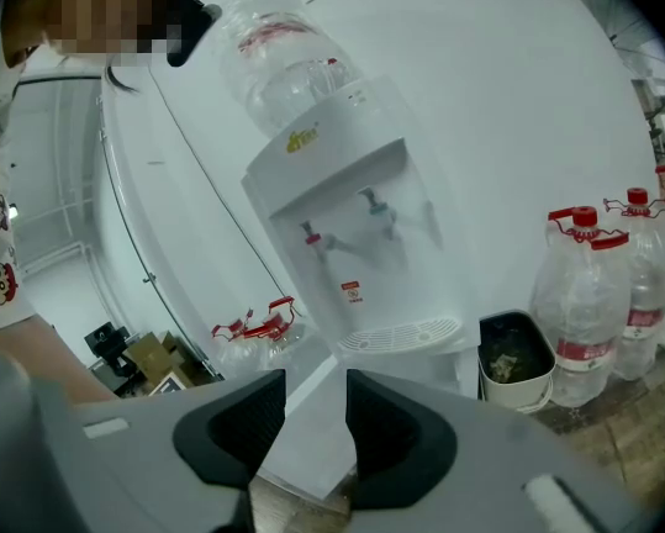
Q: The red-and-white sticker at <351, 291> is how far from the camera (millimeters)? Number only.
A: 350
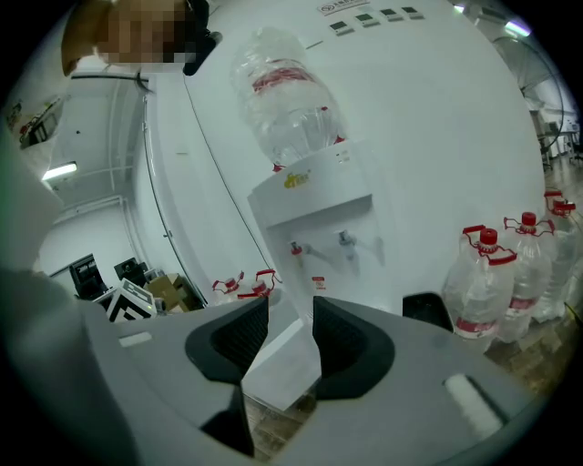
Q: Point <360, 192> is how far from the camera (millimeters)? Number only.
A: 216
